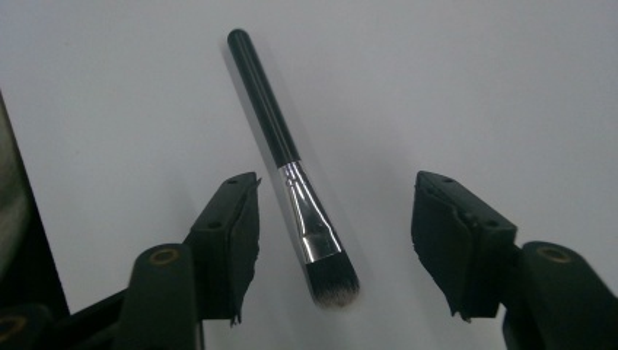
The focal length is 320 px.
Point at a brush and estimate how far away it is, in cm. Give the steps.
Pixel: (331, 274)
Endpoints: (256, 52), (341, 305)
Span in the image = √((341 − 256)² + (305 − 52)²) = 267 px
True span ≈ 12.7 cm
Distance from the camera = focal length × true span / span in the image = 320 × 12.7 / 267 = 15.2 cm
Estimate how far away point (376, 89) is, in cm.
17.4
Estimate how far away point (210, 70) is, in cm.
15.7
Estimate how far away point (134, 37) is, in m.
0.152
